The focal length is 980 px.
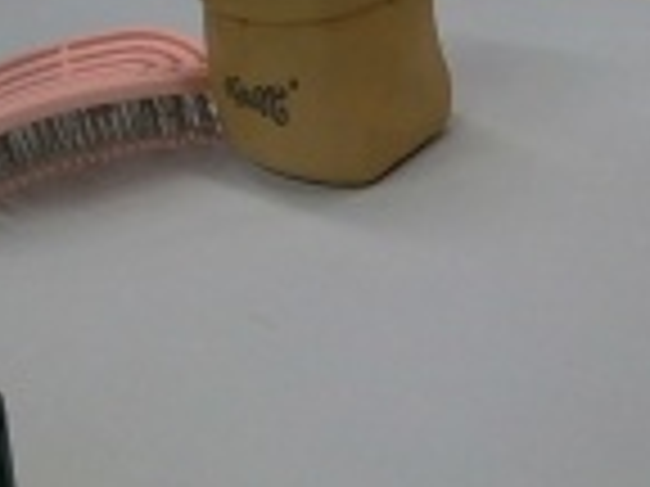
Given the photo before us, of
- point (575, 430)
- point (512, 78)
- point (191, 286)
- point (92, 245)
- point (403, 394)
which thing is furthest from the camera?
point (512, 78)

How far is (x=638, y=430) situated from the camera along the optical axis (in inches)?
8.31

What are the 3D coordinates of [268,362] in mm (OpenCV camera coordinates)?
(-15, 33, 264)

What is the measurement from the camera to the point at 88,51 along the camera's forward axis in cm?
39.4

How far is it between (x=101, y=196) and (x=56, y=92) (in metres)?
0.039

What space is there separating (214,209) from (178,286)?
4.5cm

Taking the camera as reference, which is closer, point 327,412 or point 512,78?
point 327,412

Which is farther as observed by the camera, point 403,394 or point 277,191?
point 277,191

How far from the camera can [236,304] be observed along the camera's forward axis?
0.958 ft

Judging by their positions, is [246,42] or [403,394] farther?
[246,42]

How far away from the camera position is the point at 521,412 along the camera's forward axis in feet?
0.737

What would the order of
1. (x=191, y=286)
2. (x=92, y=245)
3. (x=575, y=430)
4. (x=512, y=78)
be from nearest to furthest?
(x=575, y=430)
(x=191, y=286)
(x=92, y=245)
(x=512, y=78)

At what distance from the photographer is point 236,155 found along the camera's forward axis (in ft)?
1.238

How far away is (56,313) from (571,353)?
0.526 feet

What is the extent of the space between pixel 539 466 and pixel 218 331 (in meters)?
0.109

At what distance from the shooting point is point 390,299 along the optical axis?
27.6cm

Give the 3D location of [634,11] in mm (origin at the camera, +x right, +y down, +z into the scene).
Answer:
(129, -96, 412)

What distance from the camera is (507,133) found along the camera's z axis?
34.6cm

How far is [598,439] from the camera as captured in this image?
0.693 feet

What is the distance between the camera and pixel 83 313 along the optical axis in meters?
0.307

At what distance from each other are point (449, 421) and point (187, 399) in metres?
0.072

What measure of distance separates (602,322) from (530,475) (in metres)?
0.055

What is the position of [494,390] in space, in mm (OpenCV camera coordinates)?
(41, 36, 234)
